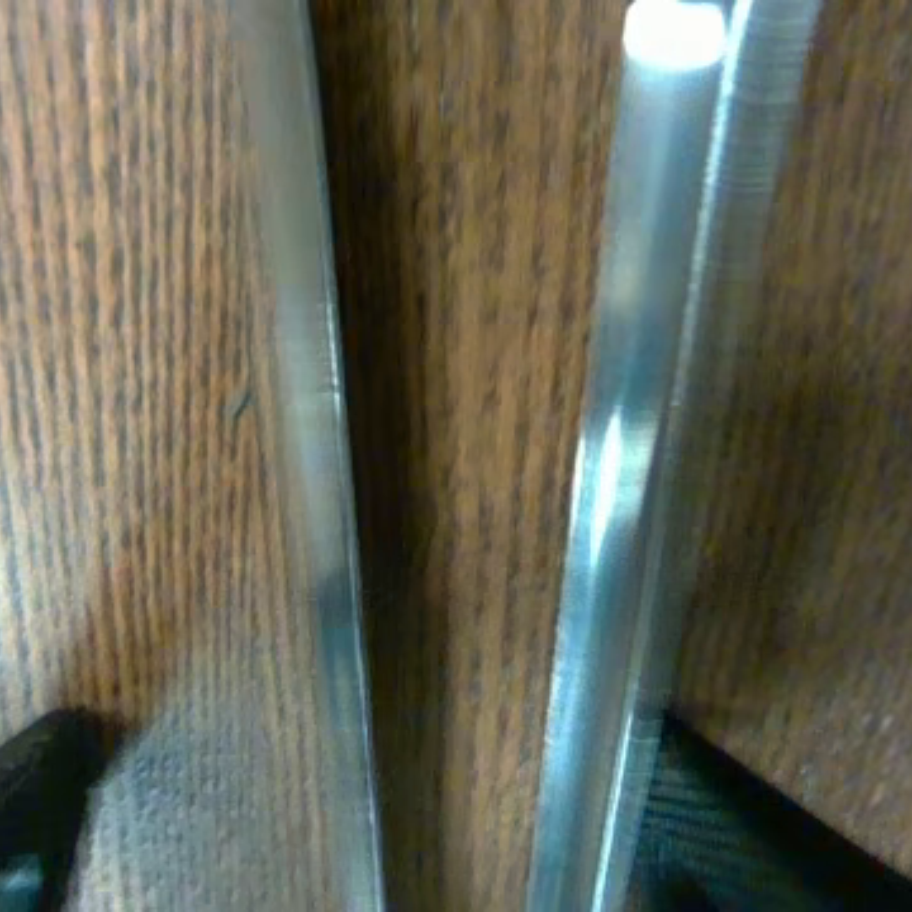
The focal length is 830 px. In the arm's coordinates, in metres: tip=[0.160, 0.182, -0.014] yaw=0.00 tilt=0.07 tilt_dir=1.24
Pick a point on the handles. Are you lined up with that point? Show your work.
Handles: at (320, 510)
Going straight down, the gripper lands at: (352, 742)
Error right in the picture: about -0.004 m
Error up in the picture: about 0.031 m
Picture right, in the arm's axes = (cos(yaw), sin(yaw)) = (cos(0.00), sin(0.00)) = (1.000, 0.000)
Picture up, in the arm's axes = (-sin(yaw), cos(yaw)) = (0.000, 1.000)
Move = error right * picture right + error up * picture up = -0.004 * (1.000, 0.000) + 0.031 * (0.000, 1.000) = (-0.004, 0.031) m
Target = tip + move = (0.160, 0.182) + (-0.004, 0.031) = (0.156, 0.213) m
Distance to move = sqrt((-0.004)^2 + 0.031^2) = 0.031 m
Lined up (within 0.02 m)? 0.031 >= 0.02, so no
